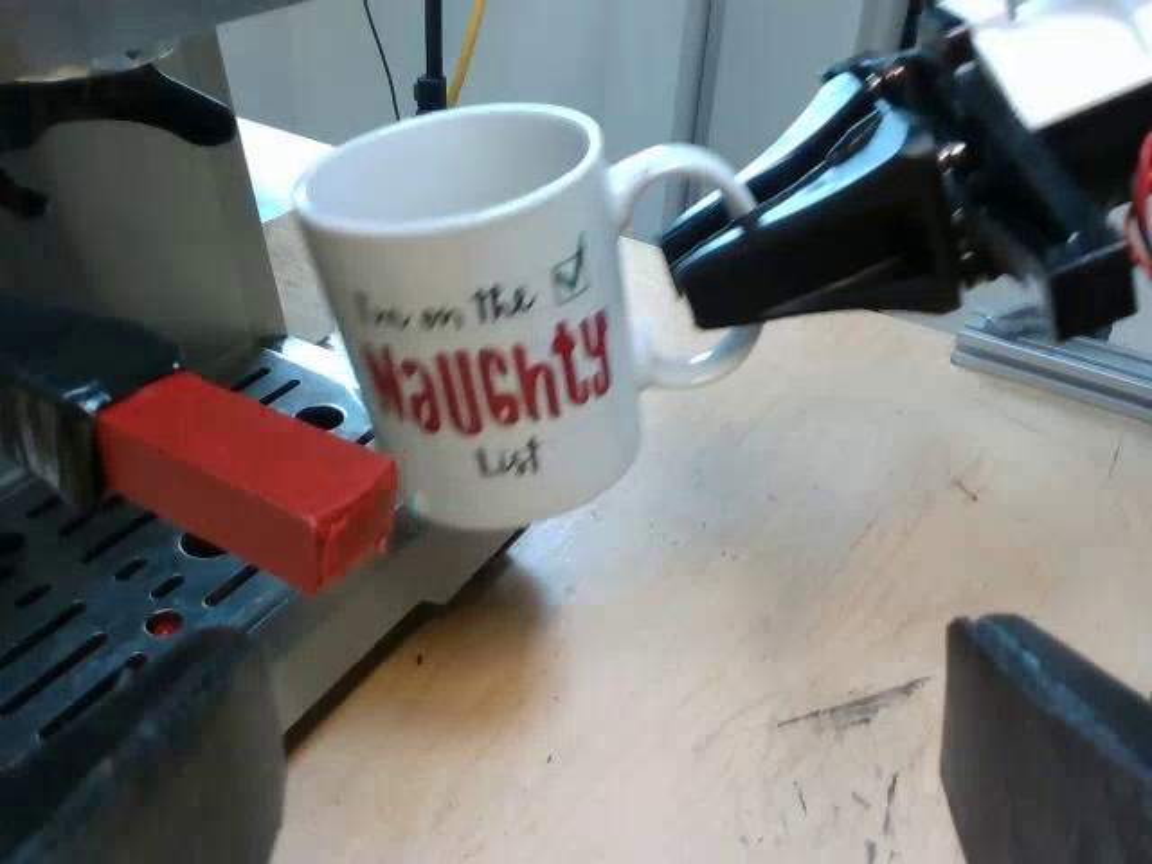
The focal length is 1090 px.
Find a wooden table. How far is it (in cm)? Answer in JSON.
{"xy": [810, 540], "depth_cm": 47.4}
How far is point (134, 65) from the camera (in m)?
0.308
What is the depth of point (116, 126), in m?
0.368
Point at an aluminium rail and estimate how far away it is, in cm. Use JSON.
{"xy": [1062, 360], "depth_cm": 58.1}
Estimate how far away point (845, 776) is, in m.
0.371
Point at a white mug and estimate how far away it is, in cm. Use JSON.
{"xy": [488, 324], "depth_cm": 26.8}
